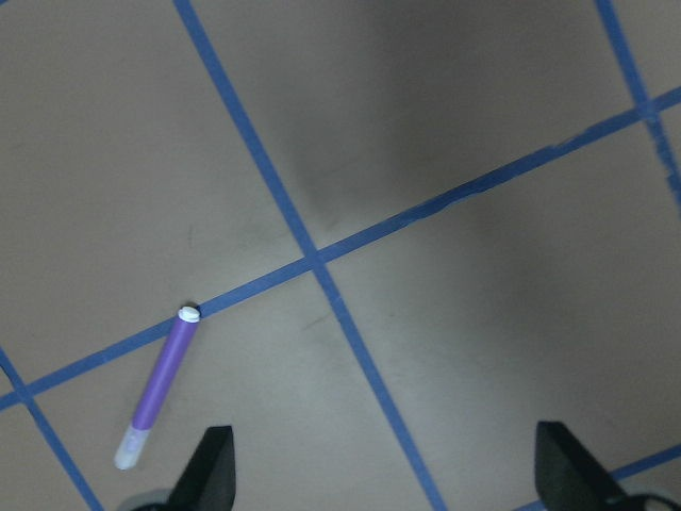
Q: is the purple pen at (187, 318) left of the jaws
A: yes
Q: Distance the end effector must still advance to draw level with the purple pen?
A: 17.8 cm
